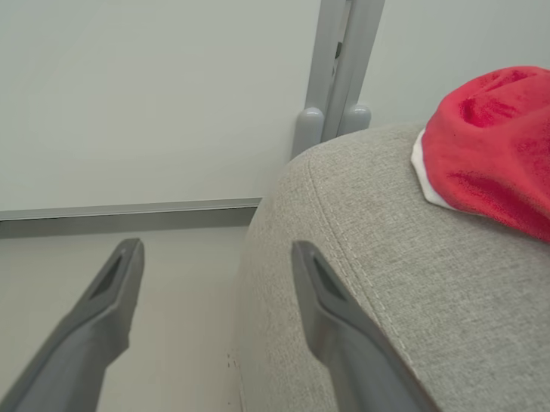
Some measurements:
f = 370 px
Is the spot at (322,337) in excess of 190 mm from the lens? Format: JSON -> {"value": false}
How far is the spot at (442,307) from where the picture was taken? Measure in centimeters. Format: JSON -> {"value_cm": 17.0}
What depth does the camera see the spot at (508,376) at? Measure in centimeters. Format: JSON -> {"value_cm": 14.5}
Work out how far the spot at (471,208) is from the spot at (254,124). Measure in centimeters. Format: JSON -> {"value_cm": 39.3}
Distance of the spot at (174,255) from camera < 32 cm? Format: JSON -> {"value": false}
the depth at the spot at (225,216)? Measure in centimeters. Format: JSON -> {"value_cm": 70.5}
